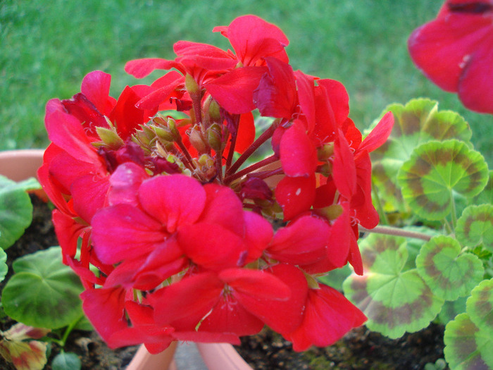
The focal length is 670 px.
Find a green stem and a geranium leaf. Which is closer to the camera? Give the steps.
Green stem: pixel (396, 232), depth ≈ 25.2 cm
Geranium leaf: pixel (409, 138), depth ≈ 29.3 cm
Depths: 25.2 < 29.3
Closer: green stem
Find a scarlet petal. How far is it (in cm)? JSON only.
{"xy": [325, 319], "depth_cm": 18.6}
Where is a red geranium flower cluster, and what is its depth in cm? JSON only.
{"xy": [208, 199], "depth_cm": 17.8}
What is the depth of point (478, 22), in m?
0.149
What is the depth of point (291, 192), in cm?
18.1
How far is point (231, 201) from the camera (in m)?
0.175
